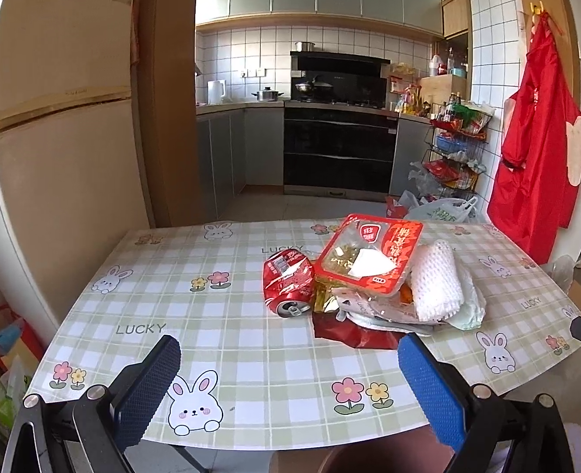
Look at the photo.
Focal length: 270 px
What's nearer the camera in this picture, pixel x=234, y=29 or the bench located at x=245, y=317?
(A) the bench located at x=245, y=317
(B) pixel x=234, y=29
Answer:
A
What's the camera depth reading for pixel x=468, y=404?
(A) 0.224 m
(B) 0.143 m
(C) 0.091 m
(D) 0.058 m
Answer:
D
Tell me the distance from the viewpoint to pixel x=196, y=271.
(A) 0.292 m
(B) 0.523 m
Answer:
B
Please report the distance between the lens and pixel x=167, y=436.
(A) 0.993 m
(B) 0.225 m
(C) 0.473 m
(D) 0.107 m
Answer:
B
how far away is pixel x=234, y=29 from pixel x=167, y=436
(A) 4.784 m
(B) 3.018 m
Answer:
B
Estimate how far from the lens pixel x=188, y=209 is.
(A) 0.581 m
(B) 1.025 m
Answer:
B
